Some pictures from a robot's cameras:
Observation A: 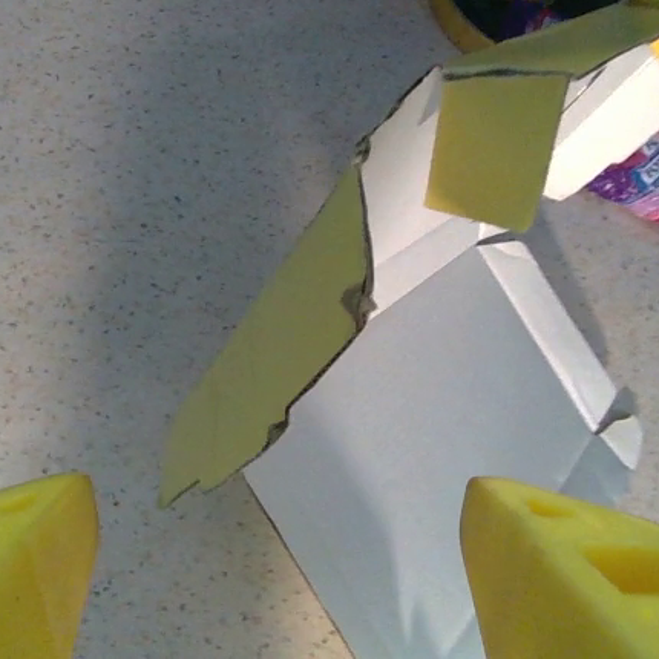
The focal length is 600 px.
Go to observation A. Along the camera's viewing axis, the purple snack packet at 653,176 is 0.396m out.
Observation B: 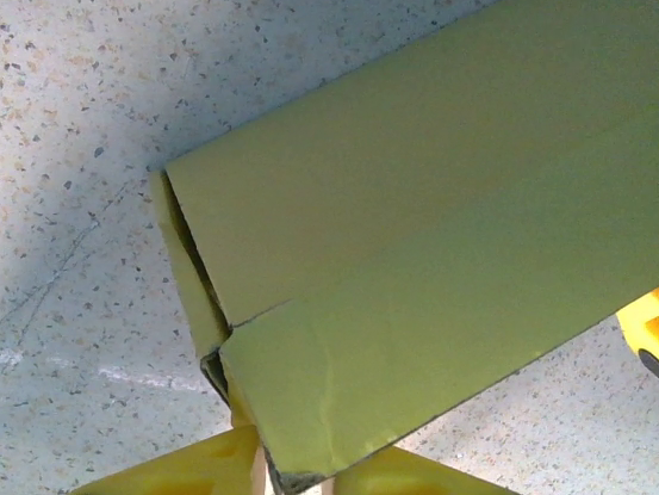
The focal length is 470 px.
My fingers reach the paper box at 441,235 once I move 0.027m right, 0.041m up and 0.014m forward.
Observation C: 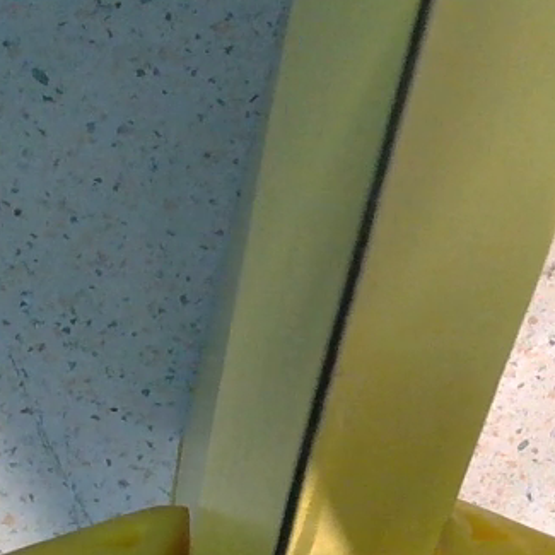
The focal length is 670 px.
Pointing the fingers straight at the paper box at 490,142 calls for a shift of 0.016m right and 0.059m up.
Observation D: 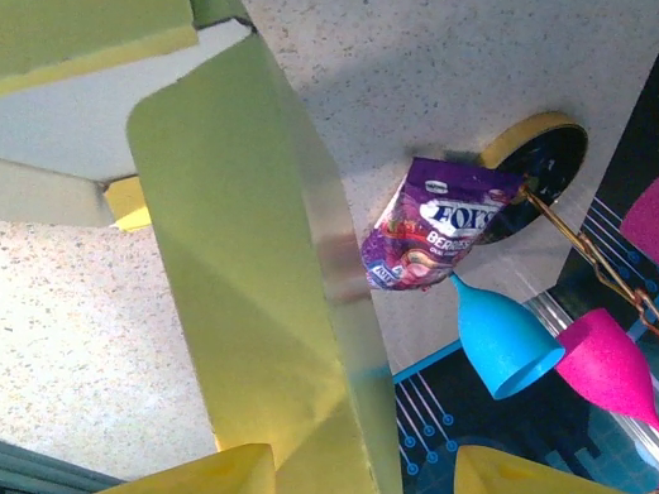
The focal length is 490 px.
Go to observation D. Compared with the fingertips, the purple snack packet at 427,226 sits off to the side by 0.056m right.
